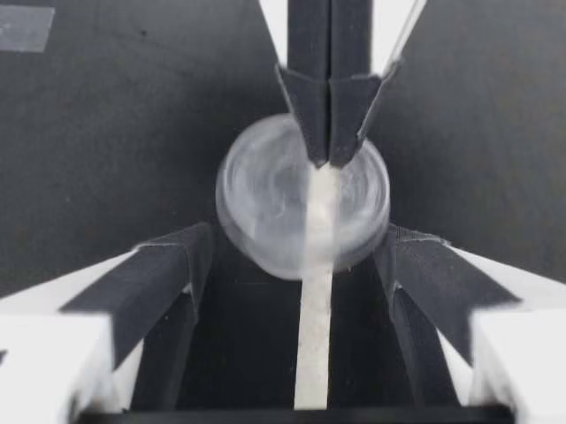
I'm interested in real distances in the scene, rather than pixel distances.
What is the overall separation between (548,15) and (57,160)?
185 mm

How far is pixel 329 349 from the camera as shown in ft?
0.544

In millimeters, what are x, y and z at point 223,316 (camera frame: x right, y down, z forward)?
(-23, 32, 167)

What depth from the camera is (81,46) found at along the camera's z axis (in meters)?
0.197

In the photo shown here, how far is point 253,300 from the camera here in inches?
6.69

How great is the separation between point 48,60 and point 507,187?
162mm

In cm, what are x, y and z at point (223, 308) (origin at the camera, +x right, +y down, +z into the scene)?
(-2.3, 3.0, 16.8)

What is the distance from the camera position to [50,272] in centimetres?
16.9

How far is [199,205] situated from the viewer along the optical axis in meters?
0.178

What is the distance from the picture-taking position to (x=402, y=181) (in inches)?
7.35

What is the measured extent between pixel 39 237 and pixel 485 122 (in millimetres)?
151

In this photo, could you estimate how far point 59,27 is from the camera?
199 mm

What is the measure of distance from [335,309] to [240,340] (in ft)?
0.098

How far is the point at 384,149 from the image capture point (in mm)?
190

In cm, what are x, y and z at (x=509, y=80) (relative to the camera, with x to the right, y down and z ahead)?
(7.5, -4.6, 20.3)

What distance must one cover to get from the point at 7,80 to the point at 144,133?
0.052 metres

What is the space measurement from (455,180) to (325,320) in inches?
2.53

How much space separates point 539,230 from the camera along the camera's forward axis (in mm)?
184
